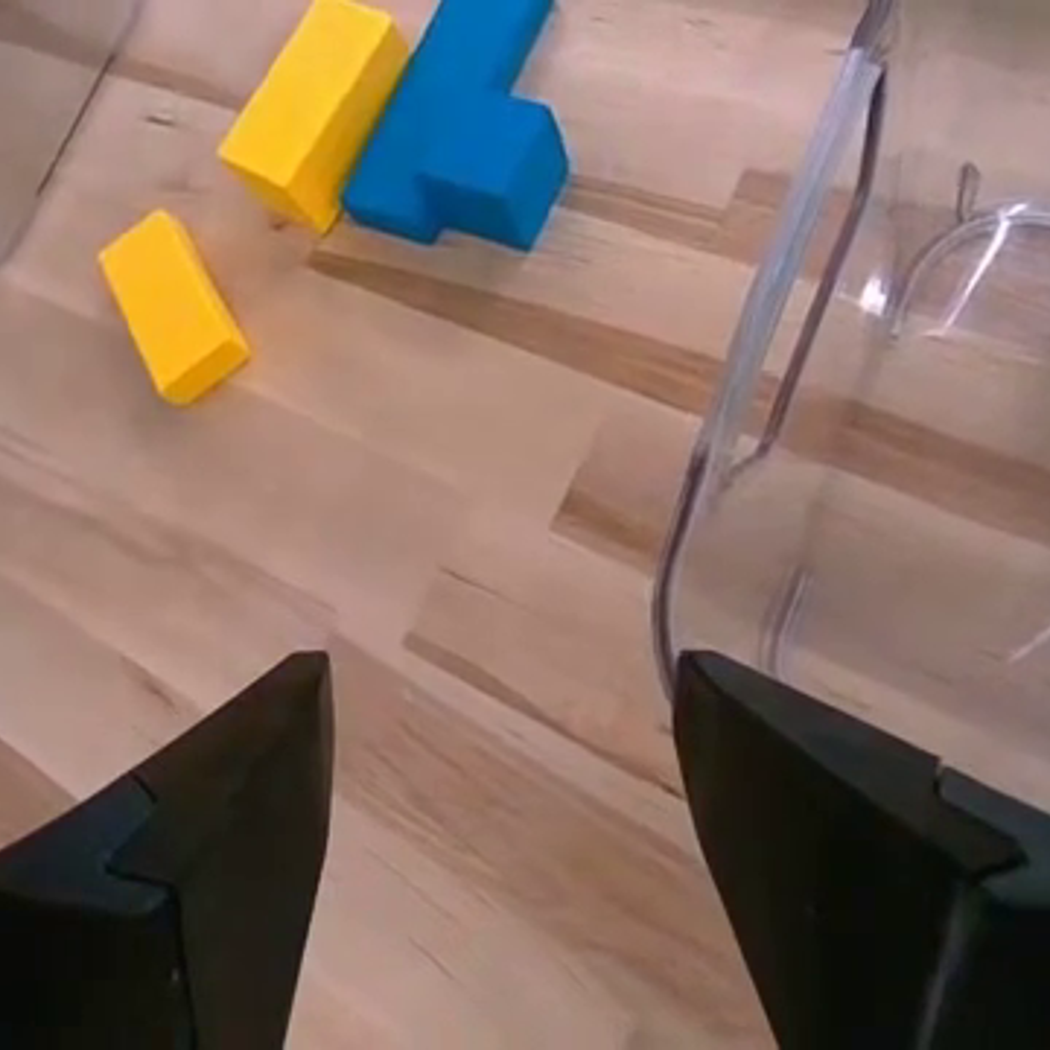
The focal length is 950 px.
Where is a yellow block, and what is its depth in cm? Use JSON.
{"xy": [296, 141], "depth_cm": 28.0}
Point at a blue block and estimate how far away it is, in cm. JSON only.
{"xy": [497, 170], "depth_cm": 25.4}
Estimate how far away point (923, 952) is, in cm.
6.3
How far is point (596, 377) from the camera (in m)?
0.262
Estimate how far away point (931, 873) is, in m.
0.061
